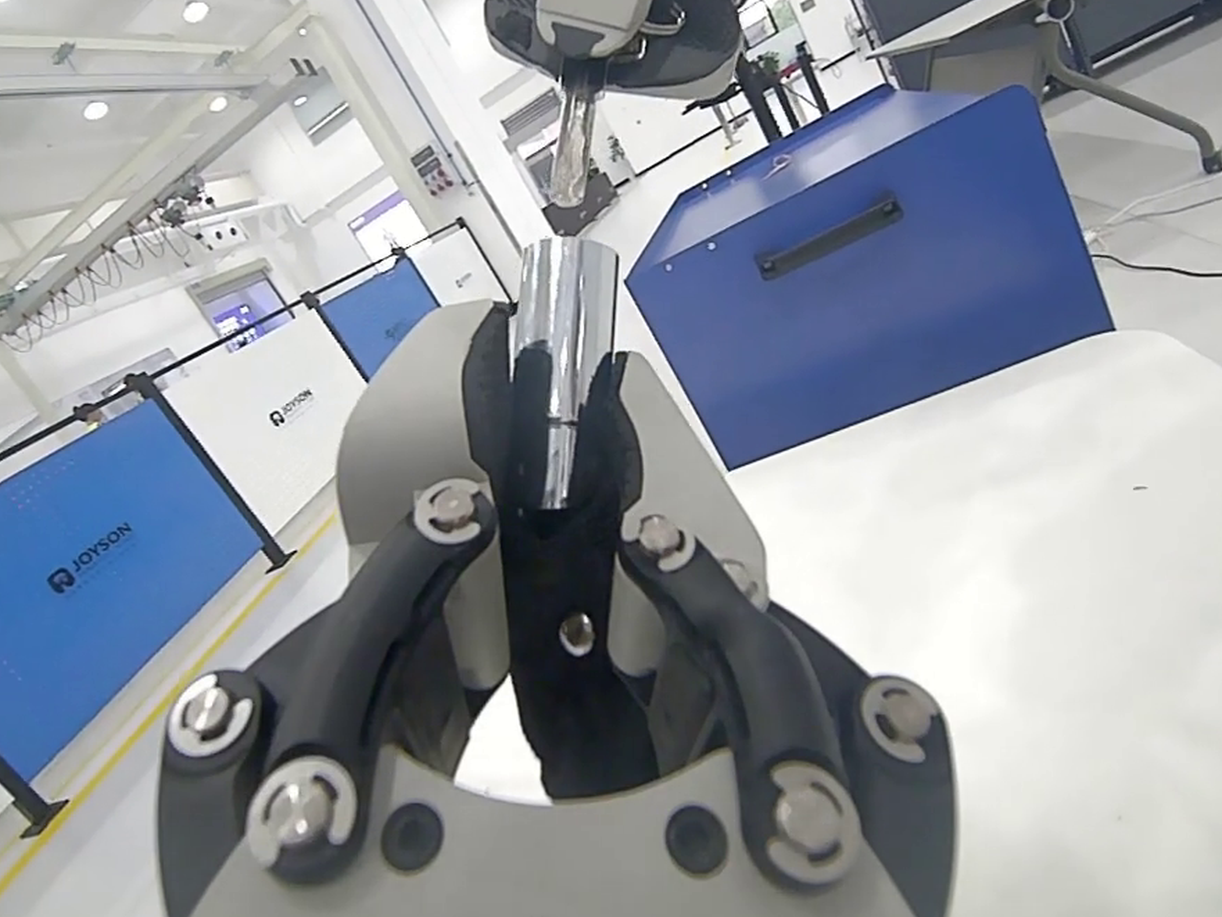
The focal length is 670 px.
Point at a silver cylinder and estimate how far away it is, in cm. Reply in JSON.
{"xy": [566, 275], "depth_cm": 12.4}
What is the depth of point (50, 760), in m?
2.604
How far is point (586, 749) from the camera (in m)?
0.105
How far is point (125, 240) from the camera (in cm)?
585.3
